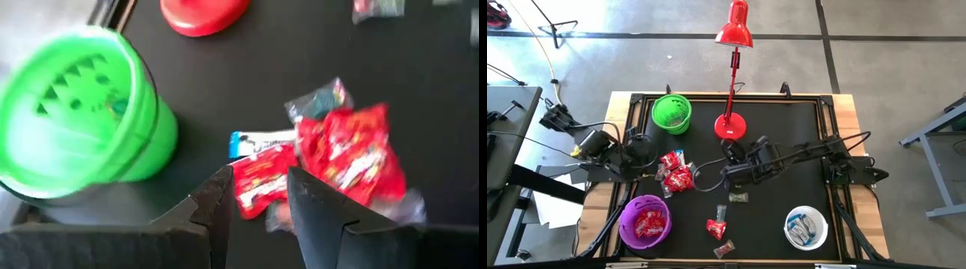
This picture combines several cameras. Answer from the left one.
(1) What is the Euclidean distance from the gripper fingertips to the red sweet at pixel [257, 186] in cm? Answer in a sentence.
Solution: The red sweet at pixel [257, 186] is located 17.1 centimetres from the end effector's fingertips.
